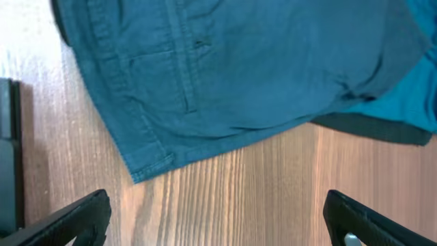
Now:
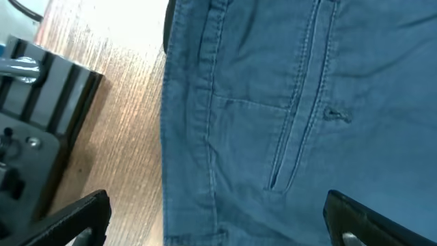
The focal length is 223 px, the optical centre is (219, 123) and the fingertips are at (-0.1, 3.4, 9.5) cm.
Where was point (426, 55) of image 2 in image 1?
out of view
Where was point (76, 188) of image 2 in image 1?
[42, 180]
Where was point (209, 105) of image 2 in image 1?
[118, 69]
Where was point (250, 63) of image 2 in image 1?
[132, 28]
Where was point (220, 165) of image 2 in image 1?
[147, 109]
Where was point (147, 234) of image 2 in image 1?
[119, 186]
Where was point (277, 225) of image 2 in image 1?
[204, 132]
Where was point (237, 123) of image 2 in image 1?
[144, 73]
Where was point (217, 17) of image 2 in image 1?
[95, 4]
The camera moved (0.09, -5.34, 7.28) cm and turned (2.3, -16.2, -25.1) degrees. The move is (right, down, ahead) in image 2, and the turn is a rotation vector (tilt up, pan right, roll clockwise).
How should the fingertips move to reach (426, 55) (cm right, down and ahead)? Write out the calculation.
Match in image 1: out of view, so can't triangulate
Depth ≈ 14.9 cm
Right of the camera ≈ 14.1 cm
Down from the camera ≈ -4.6 cm
Offset = (right, down, depth) - fingertips = (14.1, -4.6, 14.9) - (-0.1, 3.4, 9.5) = (14.2, -8.0, 5.4) cm
Would closing now pinch that exact spot? no
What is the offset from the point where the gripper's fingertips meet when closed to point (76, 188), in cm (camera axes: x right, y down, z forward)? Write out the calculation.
Match in image 1: (42, 180)
Lens distortion: small
Corrected for the turn = (42, 180) rotated by (-2.3, 16.2, 25.1) degrees = (118, 123)
Disparity in y = 123 - 188 = -65 px
Pixels from centre = 123 - 123 = 0 px
Depth = (focal length × move down - pixels from centre × move ahead) / disparity = (223 × (-5.34) - 0 × 7.28) / (-65) = (-1190.82 - 0) / (-65) = -1190.82 / (-65) = 18.3 cm
Right of the camera ≈ -11.9 cm
Down from the camera ≈ 5.4 cm
Offset = (right, down, depth) - fingertips = (-11.9, 5.4, 18.3) - (-0.1, 3.4, 9.5) = (-11.8, 2.0, 8.8) cm
Would closing now pinch that exact spot? no
